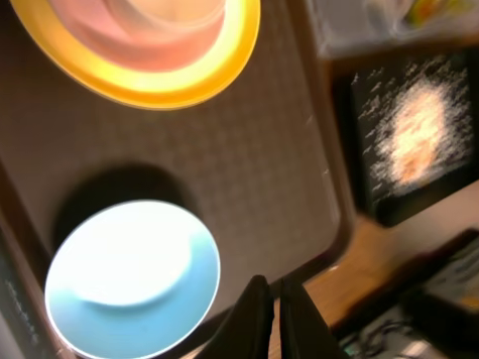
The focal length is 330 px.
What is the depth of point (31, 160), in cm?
23.6
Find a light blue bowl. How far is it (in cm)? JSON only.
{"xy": [132, 278], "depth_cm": 27.5}
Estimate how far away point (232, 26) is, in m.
0.291
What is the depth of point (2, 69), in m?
0.224
